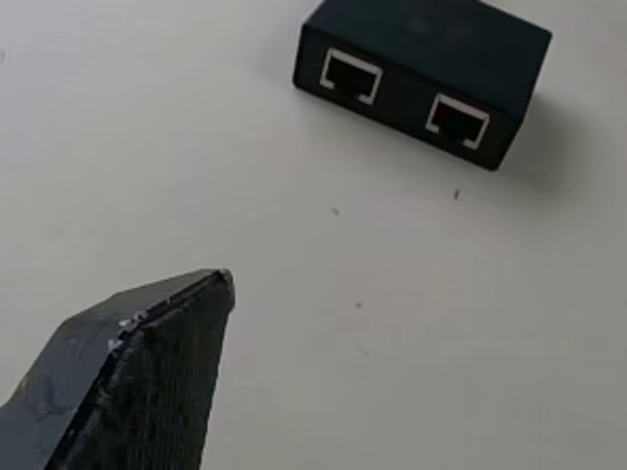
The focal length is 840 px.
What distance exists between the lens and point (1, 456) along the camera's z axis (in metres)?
0.07

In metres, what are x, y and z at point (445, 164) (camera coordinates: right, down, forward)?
(0.035, -0.019, 0.216)

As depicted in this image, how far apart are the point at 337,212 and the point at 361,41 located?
0.05 metres

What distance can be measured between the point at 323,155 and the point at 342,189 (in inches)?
0.47

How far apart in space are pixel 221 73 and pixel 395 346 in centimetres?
9.0

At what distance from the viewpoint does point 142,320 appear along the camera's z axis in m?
0.08

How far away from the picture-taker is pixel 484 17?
0.764 feet

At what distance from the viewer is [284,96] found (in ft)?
0.72

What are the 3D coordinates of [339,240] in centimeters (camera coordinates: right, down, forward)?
(0.6, 0.1, 19.0)

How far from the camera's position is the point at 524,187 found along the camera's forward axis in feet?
0.70

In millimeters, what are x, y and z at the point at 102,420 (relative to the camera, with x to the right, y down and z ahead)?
(-16, 15, 69)

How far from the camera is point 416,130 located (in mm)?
219

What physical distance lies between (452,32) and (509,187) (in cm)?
4.6

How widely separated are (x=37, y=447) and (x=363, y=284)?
0.395 ft

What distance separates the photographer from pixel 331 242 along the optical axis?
189 millimetres

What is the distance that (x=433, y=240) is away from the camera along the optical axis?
195 mm

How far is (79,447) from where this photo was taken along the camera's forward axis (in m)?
0.07
